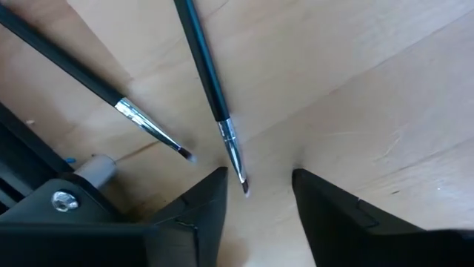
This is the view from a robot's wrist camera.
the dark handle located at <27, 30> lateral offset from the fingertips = 8.7 centimetres left
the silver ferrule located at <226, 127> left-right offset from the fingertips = 1.5 centimetres left
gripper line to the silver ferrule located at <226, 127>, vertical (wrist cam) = 2.6 centimetres up
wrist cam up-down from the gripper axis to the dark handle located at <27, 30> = 6.2 centimetres up
